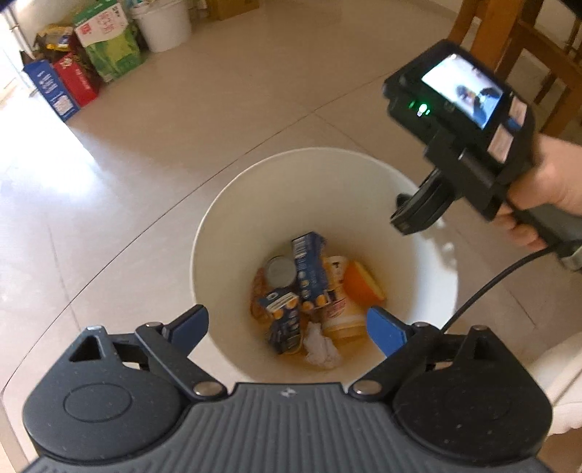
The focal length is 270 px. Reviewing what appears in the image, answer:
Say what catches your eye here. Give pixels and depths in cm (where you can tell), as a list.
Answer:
- pale tiled floor [153,153]: 63.3 cm
- white bin [233,204]

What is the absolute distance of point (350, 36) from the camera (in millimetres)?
802

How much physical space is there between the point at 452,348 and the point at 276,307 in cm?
27.3

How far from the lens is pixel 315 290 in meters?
0.341

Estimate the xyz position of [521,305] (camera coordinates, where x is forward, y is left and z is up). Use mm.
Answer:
(446, -513, -148)

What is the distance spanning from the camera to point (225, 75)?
29.07 inches

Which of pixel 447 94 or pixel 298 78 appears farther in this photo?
pixel 298 78

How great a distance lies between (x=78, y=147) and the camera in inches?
27.23

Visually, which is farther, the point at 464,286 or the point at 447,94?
the point at 464,286

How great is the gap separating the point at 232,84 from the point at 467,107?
29.39 inches

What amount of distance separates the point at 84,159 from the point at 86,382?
0.915m

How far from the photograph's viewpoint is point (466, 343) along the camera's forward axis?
73 millimetres

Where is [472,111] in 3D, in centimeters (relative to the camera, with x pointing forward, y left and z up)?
(13.9, -11.9, 8.5)

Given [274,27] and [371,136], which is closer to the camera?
[371,136]

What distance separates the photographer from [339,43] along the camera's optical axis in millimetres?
779

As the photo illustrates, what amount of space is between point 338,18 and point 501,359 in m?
1.345

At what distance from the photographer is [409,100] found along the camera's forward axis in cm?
14.9

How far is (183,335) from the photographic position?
0.104 m
